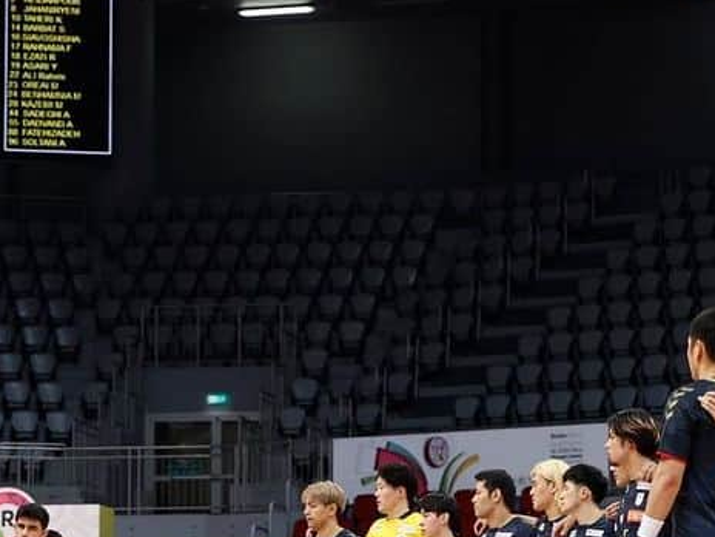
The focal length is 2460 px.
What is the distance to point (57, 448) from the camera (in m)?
26.0

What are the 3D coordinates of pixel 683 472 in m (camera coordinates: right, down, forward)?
(1.26, 0.79, 9.51)

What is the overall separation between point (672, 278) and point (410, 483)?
47.8 feet

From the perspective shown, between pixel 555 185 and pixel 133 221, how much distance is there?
534cm

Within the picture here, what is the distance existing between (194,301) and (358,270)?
203 centimetres

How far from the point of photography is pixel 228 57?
35.2 metres

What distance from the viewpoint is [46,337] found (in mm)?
29369

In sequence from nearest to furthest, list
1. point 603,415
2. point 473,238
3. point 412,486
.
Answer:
point 412,486, point 603,415, point 473,238

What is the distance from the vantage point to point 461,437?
996 inches

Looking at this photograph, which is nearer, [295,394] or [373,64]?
[295,394]

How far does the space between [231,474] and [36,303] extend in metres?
4.75

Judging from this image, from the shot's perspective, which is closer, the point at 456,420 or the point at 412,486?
the point at 412,486

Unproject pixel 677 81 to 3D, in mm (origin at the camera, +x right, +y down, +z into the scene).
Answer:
(4373, -2558, 33916)

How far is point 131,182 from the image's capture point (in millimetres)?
32117

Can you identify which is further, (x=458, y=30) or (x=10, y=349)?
(x=458, y=30)

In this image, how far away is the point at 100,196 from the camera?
32.1m

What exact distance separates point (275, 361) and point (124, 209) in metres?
3.54

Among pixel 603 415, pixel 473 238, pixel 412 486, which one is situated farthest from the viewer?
pixel 473 238

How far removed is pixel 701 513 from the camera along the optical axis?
374 inches

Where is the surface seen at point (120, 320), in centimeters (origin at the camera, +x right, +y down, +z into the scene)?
(-288, 63, 2980)

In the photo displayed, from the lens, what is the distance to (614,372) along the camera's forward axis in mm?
26628

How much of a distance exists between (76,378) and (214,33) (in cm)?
769

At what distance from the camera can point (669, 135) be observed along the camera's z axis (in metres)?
33.8
